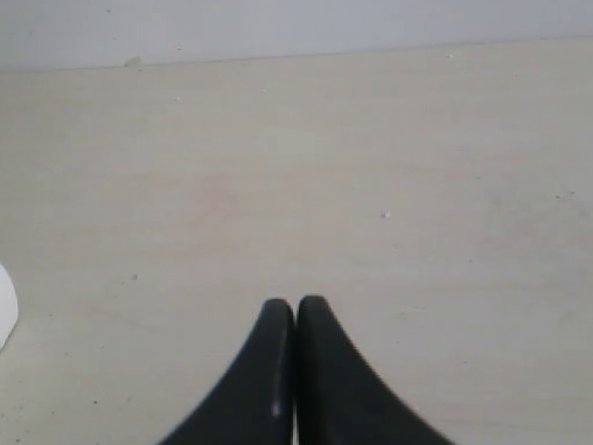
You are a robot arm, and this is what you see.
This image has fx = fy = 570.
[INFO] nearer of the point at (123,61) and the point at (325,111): The point at (325,111)
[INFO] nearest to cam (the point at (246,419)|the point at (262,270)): The point at (246,419)
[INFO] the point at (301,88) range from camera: 600 mm
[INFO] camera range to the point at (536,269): 367 mm
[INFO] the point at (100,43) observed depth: 661 mm
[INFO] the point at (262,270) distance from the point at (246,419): 312 mm
